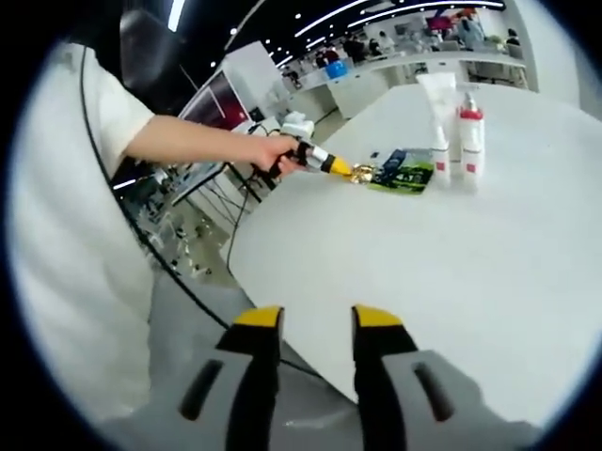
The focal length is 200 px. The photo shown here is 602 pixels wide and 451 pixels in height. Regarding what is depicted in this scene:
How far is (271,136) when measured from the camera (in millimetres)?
367

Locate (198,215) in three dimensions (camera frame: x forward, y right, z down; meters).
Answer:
(3.268, -2.176, -0.080)

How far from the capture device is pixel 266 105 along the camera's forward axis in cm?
374.0

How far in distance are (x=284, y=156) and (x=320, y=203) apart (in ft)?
0.413

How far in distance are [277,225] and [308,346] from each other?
0.904ft

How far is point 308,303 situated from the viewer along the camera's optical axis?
0.268 m

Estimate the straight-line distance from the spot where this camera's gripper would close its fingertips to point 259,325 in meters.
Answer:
0.058

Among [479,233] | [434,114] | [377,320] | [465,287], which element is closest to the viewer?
[377,320]

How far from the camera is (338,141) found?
61.1 cm

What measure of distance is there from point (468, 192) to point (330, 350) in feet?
1.038

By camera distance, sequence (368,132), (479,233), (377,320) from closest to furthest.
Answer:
1. (377,320)
2. (479,233)
3. (368,132)

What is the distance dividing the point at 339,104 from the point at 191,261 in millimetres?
3216

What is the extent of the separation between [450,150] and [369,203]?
175 mm

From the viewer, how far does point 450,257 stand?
20.8 centimetres

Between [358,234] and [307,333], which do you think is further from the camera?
[358,234]

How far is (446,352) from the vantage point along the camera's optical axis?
0.449 ft

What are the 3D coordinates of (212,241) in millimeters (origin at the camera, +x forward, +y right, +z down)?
(2362, -1358, 281)

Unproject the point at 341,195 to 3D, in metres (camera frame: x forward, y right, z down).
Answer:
(0.400, 0.056, -0.049)

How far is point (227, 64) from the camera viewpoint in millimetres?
2941

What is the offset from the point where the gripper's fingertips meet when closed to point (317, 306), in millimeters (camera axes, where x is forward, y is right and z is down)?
(130, -7, 67)

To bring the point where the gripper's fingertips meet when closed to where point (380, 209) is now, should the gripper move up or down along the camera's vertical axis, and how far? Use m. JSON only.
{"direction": "up", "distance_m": 0.072}

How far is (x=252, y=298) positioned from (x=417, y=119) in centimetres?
63.3

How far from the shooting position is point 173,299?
211mm

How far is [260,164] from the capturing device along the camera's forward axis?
377 mm

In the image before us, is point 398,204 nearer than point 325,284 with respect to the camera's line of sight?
No

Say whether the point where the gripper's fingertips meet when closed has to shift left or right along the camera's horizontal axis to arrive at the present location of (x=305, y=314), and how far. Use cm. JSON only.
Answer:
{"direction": "left", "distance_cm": 2.4}

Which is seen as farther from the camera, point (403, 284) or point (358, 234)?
point (358, 234)
